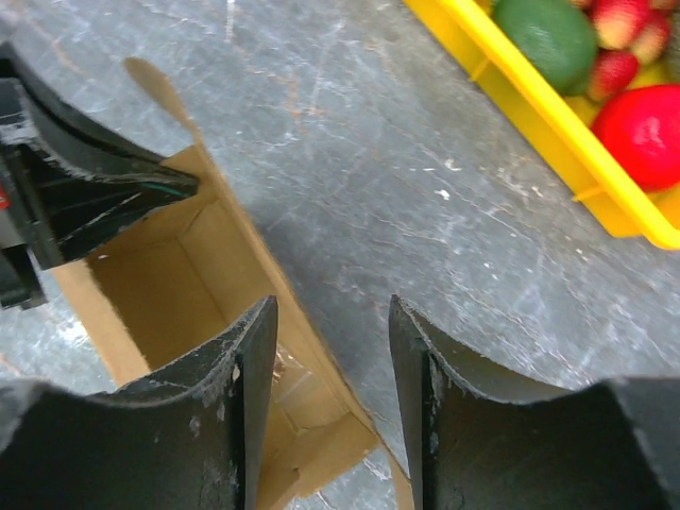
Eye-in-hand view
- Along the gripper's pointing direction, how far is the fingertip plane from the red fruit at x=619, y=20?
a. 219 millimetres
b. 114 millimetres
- a
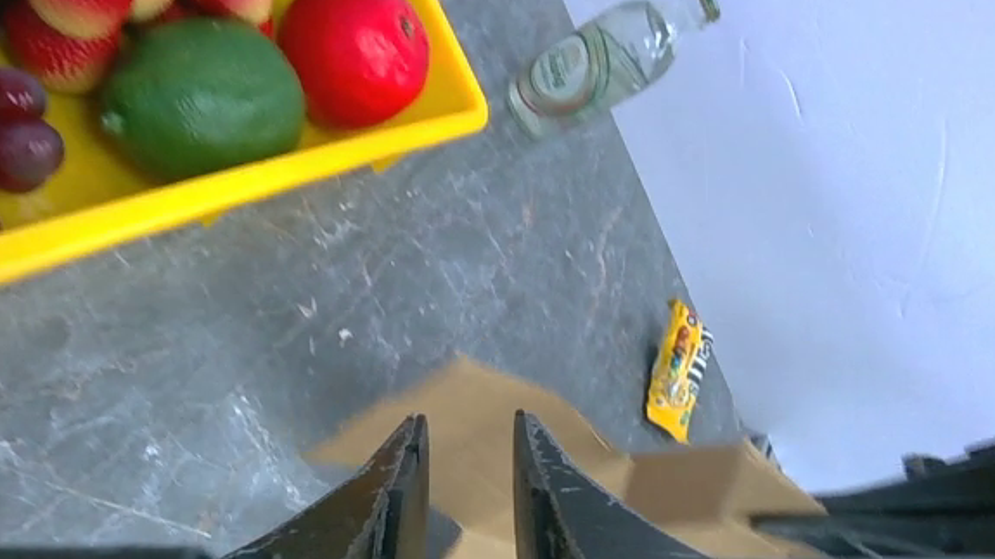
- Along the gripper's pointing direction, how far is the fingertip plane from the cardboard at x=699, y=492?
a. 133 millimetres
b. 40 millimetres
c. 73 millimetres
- b
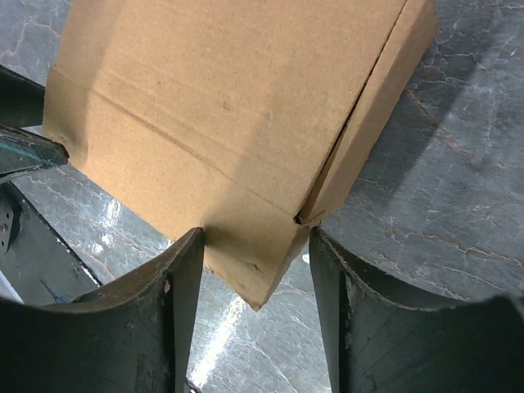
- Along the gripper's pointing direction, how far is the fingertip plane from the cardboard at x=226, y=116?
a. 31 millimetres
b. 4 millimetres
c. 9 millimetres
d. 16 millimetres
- a
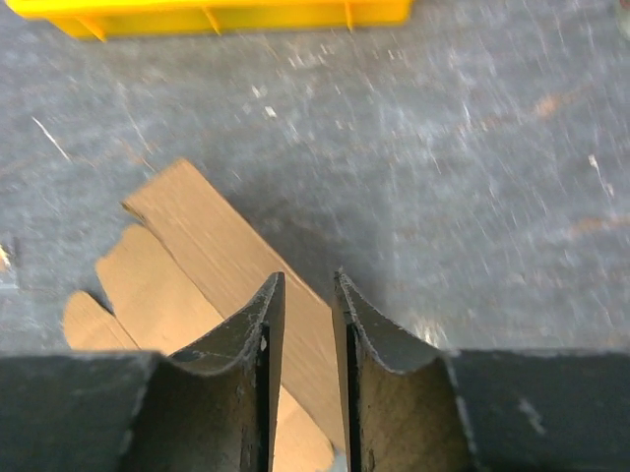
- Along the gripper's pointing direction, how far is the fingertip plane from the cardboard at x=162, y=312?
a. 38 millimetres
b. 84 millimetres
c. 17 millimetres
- b
